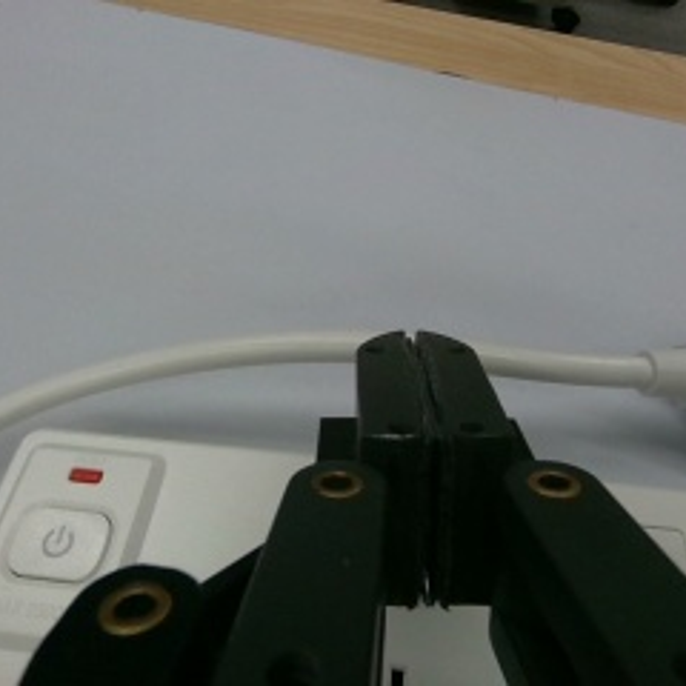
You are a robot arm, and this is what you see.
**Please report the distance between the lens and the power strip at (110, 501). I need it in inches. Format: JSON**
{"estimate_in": 4.8}

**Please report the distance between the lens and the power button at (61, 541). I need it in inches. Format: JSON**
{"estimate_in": 4.6}

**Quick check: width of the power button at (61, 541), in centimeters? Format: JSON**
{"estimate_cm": 1.3}

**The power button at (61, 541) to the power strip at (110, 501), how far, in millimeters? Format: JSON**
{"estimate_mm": 11}

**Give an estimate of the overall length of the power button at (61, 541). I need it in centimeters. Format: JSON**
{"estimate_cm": 1.8}

